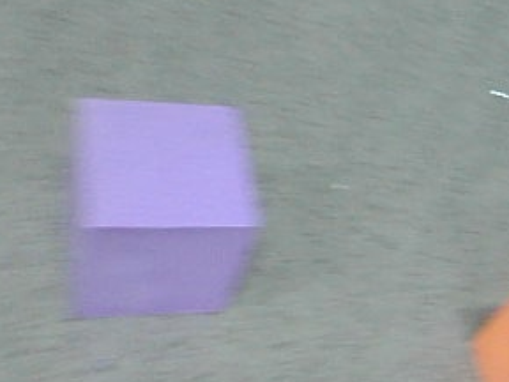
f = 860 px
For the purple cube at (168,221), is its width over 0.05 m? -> yes
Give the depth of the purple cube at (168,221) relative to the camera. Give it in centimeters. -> 30.5 cm
